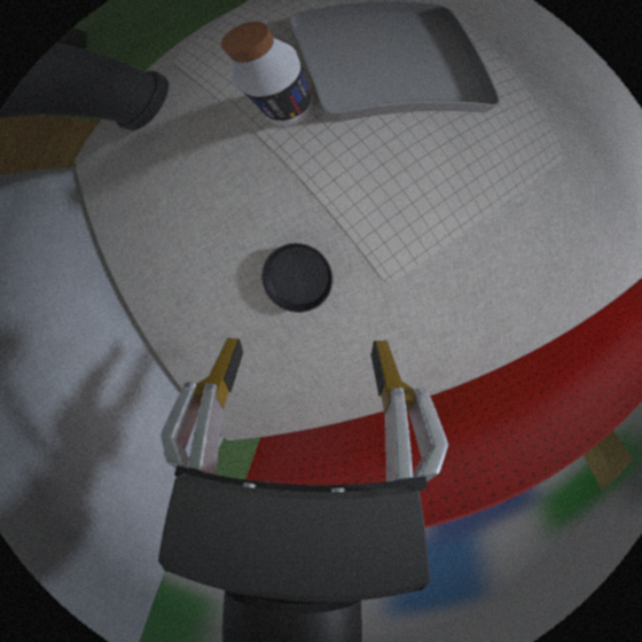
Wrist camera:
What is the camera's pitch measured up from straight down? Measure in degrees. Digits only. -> 26
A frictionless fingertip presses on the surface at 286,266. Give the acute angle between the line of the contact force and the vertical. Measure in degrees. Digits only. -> 0
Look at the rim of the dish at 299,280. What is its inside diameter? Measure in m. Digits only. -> 0.07
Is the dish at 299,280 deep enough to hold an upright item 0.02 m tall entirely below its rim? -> no
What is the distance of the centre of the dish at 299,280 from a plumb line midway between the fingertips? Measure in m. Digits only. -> 0.03
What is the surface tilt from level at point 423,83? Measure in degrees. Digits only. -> 0
